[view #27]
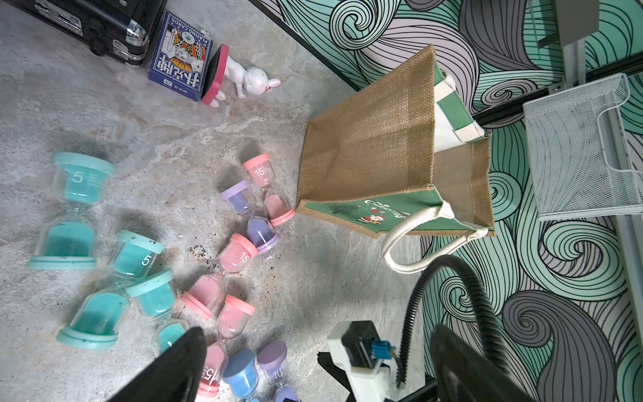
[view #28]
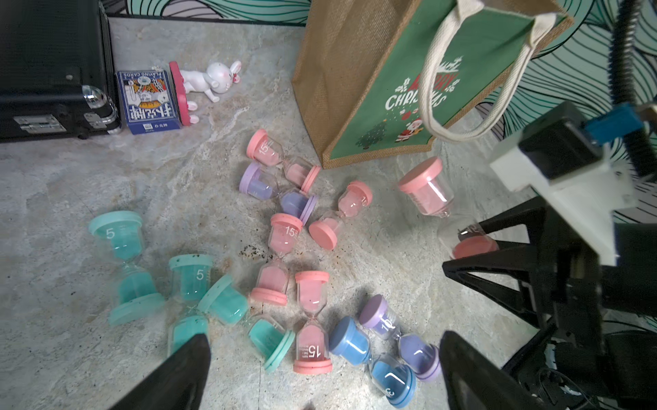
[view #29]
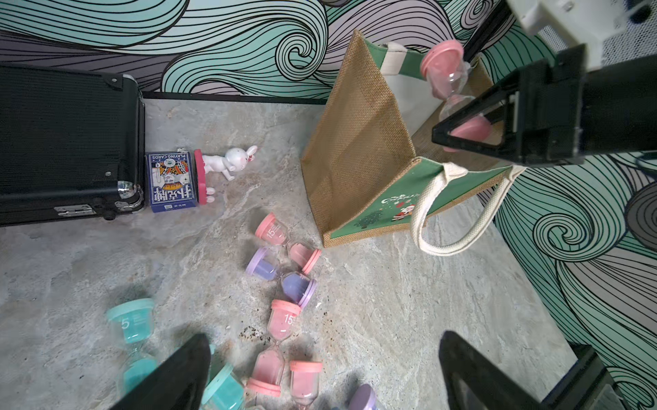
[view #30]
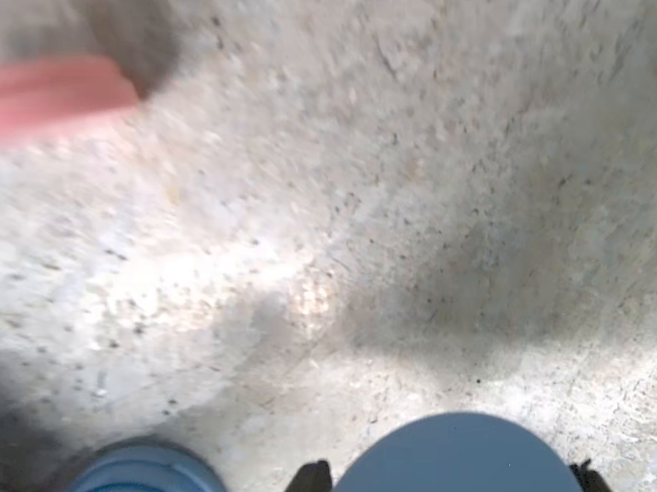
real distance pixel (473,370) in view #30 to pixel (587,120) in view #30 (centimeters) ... 7.1
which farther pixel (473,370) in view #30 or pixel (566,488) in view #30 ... pixel (473,370) in view #30
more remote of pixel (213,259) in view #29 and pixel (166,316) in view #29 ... pixel (213,259) in view #29
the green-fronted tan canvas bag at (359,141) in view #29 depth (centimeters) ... 29.5
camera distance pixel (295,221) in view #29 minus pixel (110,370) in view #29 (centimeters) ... 15.9
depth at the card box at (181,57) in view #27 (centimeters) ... 29.8
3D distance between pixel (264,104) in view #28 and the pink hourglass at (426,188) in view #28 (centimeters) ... 30.7
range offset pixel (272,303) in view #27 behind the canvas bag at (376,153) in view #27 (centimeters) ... 5.6
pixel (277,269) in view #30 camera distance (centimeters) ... 13.3
